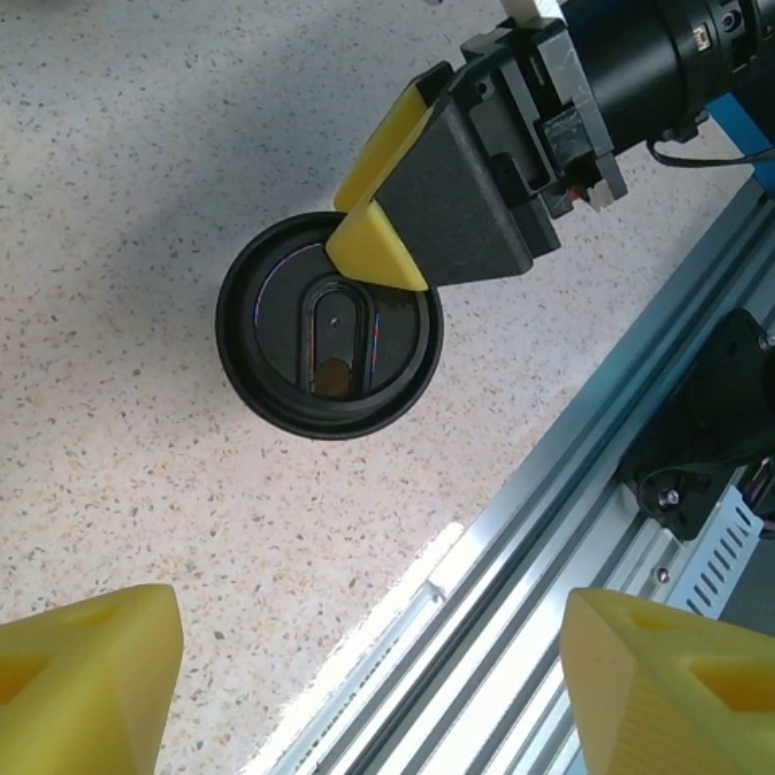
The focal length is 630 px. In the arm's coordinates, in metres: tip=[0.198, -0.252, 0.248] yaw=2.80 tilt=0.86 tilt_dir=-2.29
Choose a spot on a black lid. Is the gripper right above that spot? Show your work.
Black lid: pixel (326, 354)
Going straight down, the gripper lands at: (180, 598)
Offset right in the picture ≈ 0.035 m
Offset up in the picture ≈ 0.091 m
Picture right, in the arm's axes = (cos(yaw), sin(yaw)) = (cos(2.80), sin(2.80)) = (-0.942, 0.335)
Picture up, in the arm's axes = (-sin(yaw), cos(yaw)) = (-0.335, -0.942)
Move = offset right × picture right + offset up × picture up = 0.035 × (-0.942, 0.335) + 0.091 × (-0.335, -0.942) = (-0.063, -0.074) m
New position = tip + move = (0.198, -0.252) + (-0.063, -0.074) = (0.135, -0.326) m
Length of the move = √((-0.063)² + (-0.074)²) = 0.097 m
Lined up (within 0.02 m)? 0.097 ≥ 0.02, so no
